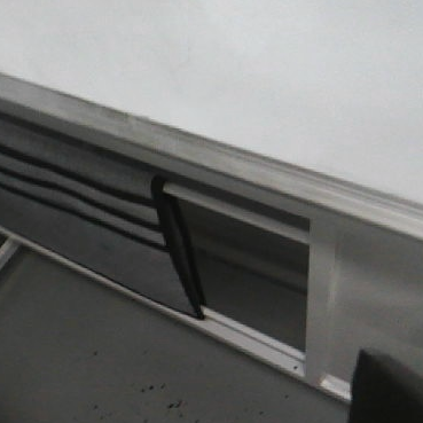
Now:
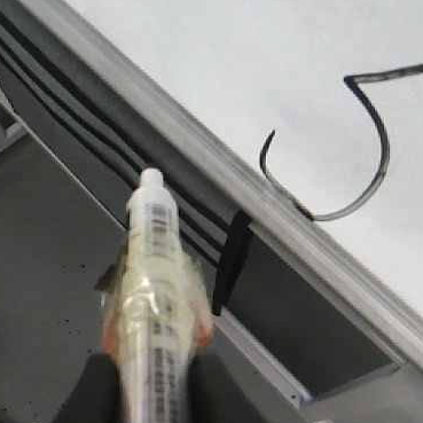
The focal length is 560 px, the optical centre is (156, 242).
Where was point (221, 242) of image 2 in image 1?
[154, 220]
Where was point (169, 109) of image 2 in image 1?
[53, 98]
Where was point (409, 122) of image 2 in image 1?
[187, 20]
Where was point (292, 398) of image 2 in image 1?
[295, 368]
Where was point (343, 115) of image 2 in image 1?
[151, 38]
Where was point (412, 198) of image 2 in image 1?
[213, 70]
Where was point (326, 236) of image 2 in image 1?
[181, 130]
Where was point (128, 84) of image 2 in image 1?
[22, 94]
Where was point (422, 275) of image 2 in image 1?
[245, 121]
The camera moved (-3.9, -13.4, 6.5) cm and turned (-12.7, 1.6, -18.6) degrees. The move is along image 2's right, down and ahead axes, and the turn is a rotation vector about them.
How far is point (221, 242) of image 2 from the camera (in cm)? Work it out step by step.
Match in image 1: (154, 220)
Lens distortion: small
Corrected for the turn = (154, 220) rotated by (12.7, -1.6, 18.6) degrees = (166, 93)
Parallax in y = 93 − 242 = -149 px
Pixels from centre = 93 − 242 = -149 px
Depth = (focal length × move down − pixels from centre × move ahead) / parallax = (560 × (-13.4) − (-149) × 6.5) / (-149) = (-7504 − (-968.5)) / (-149) = -6535.5 / (-149) = 43.9 cm
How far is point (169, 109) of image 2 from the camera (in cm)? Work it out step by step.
Match in image 1: (53, 98)
Lens distortion: small
Corrected for the turn = (53, 98) rotated by (12.7, -1.6, 18.6) degrees = (104, -75)
Parallax in y = -75 − 109 = -184 px
Pixels from centre = -75 − 242 = -317 px
Depth = (focal length × move down − pixels from centre × move ahead) / parallax = (560 × (-13.4) − (-317) × 6.5) / (-184) = (-7504 − (-2060.5)) / (-184) = -5443.5 / (-184) = 29.6 cm
